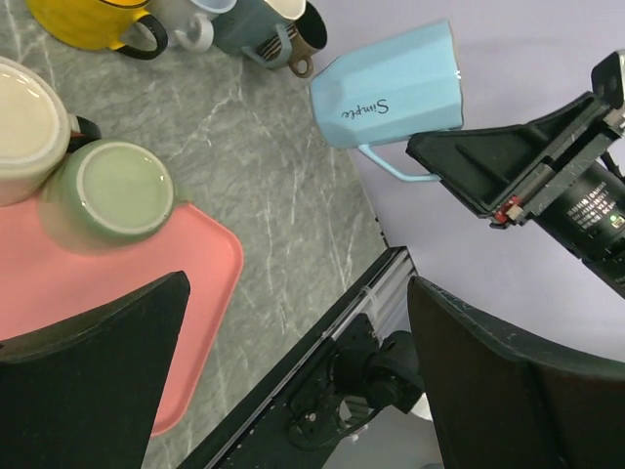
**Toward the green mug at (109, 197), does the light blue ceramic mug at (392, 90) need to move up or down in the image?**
Down.

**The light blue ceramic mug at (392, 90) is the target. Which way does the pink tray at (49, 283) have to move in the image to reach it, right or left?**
Right.

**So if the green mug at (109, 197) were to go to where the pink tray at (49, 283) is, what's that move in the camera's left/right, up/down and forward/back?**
Left 2.9 inches, down 2.7 inches, forward 1.6 inches.

